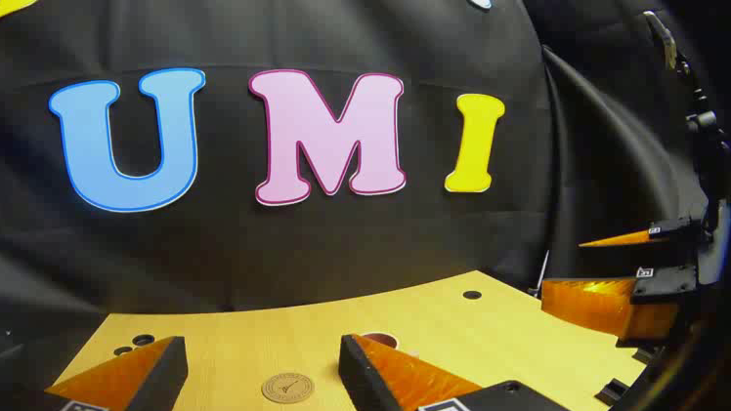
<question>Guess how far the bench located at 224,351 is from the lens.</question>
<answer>approximately 0.528 m</answer>
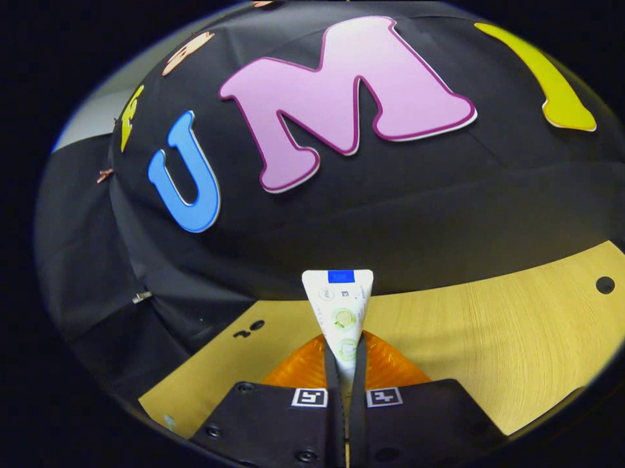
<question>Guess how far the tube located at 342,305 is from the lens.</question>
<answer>approximately 0.111 m</answer>
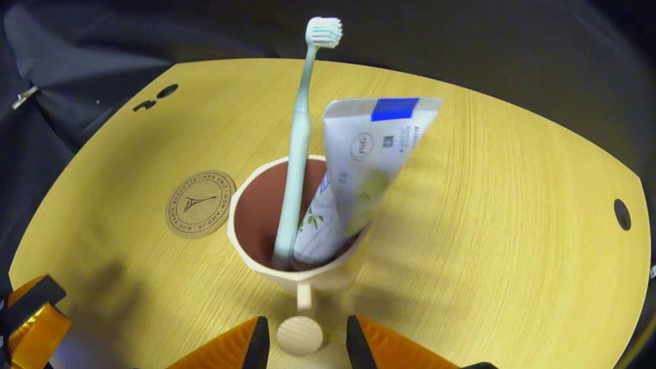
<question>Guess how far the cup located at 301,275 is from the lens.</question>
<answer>approximately 0.113 m</answer>
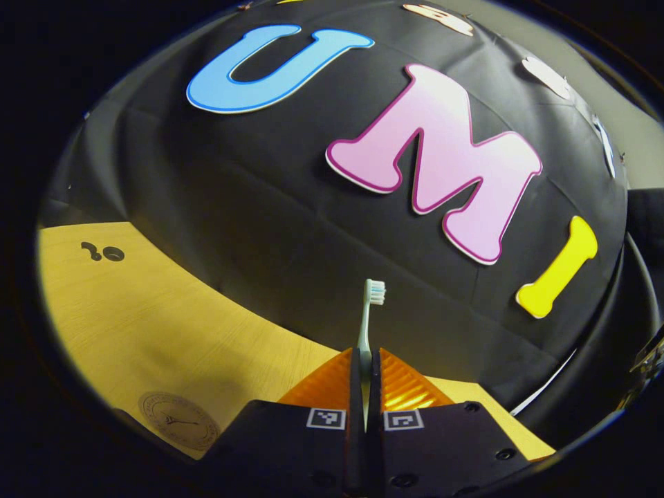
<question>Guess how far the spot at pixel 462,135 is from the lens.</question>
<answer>approximately 0.279 m</answer>
